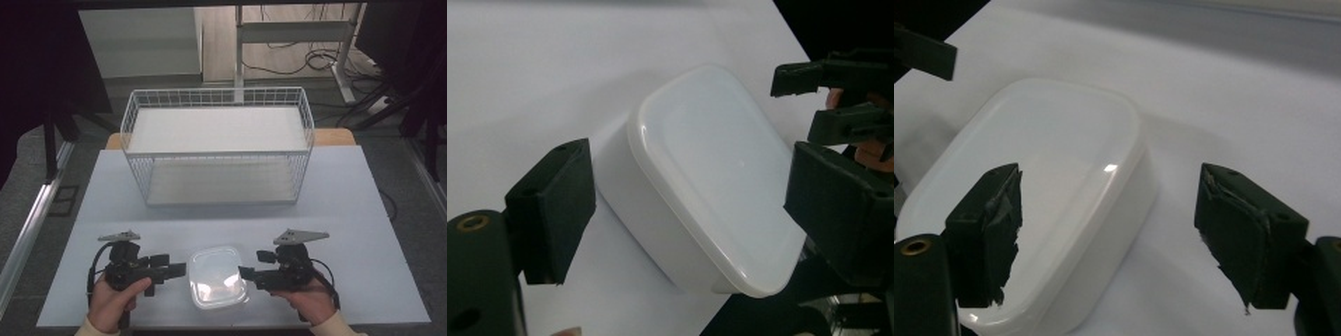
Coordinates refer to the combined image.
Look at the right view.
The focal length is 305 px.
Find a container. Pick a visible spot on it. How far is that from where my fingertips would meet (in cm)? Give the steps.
Where the fingertips would meet: pixel (1107, 185), depth: about 11.2 cm
Container: pixel (1055, 183), depth: about 14.1 cm
Ahead = object depth - fingertip depth = 14.1 - 11.2 = 2.9 cm
Right of the fingertips: about -2.2 cm
Down from the fingertips: about 0.1 cm
Total distance = sqrt(ahead^2 + right^2 + down^2) = sqrt(2.9^2 + (-2.2)^2 + 0.1^2) = 3.6 cm
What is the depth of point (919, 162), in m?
0.304
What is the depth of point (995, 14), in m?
0.419
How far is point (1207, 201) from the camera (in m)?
0.083
